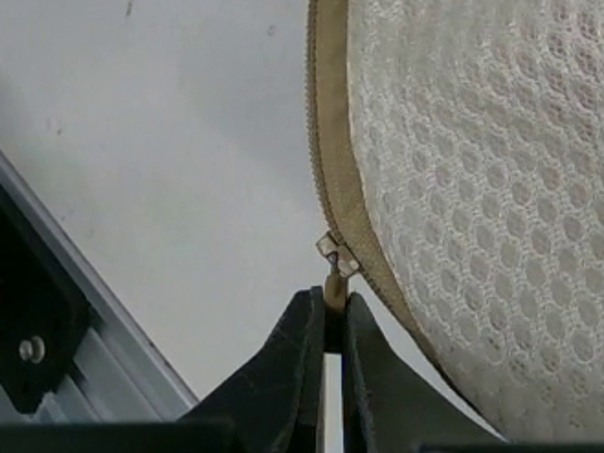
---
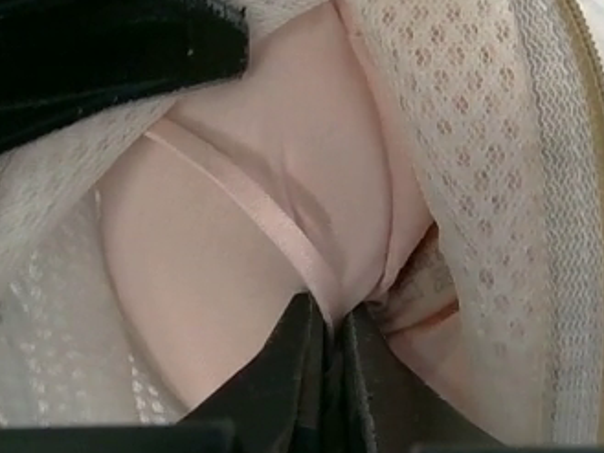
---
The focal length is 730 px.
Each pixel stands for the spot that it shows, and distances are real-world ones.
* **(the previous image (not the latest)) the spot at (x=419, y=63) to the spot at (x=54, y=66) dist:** 32.6 centimetres
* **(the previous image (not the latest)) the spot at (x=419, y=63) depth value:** 11.3 centimetres
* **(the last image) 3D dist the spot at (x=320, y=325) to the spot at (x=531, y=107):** 5.0 centimetres
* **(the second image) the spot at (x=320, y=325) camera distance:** 12.3 centimetres
